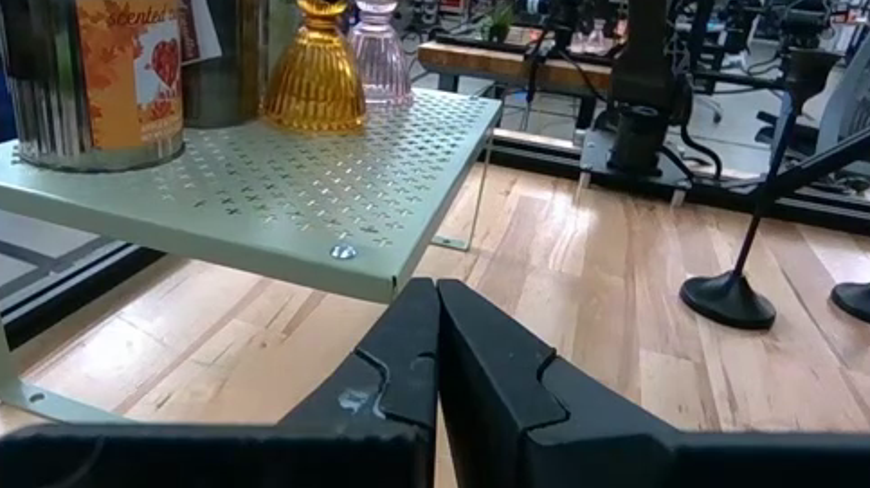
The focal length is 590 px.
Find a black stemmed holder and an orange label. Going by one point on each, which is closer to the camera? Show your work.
Black stemmed holder: at (721, 298), depth ≈ 46.7 cm
Orange label: at (128, 22), depth ≈ 24.7 cm
Comparison: 24.7 < 46.7
Closer: orange label
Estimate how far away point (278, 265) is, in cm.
20.8
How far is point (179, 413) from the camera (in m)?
0.314
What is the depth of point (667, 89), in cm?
63.9
